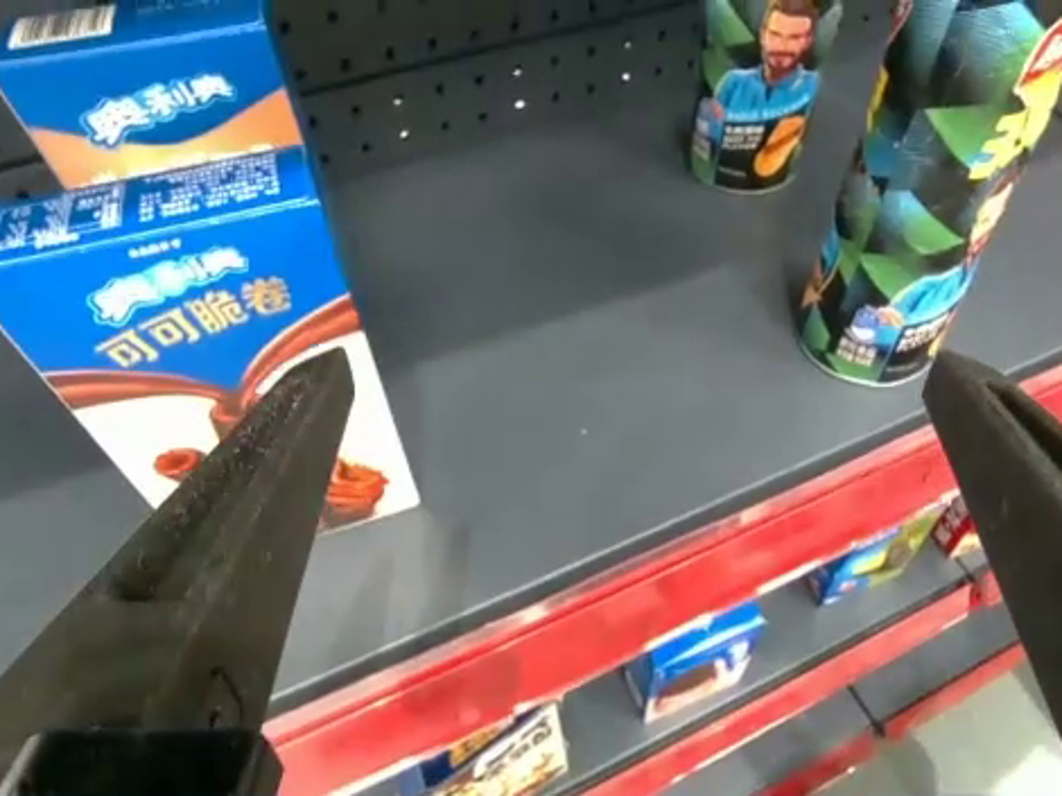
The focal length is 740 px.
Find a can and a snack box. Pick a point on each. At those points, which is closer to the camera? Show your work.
Can: at (975, 64), depth ≈ 22.1 cm
Snack box: at (688, 668), depth ≈ 56.5 cm
Compare the depths: 22.1 < 56.5
Answer: can
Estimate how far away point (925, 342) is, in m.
0.318
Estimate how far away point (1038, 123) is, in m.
0.250
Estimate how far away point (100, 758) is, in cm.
6.3
